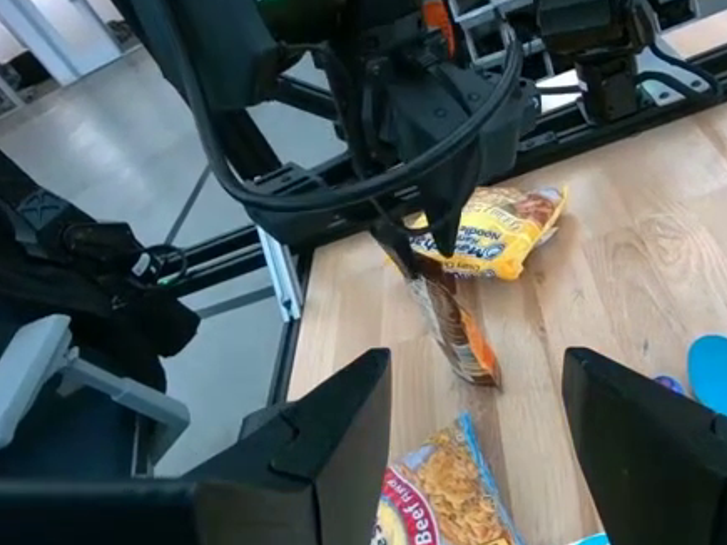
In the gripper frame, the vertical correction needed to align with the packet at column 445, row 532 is 177 mm down.
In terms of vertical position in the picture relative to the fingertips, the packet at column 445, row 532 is further down.
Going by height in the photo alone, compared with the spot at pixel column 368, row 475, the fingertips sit higher.
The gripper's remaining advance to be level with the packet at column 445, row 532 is 129 mm.
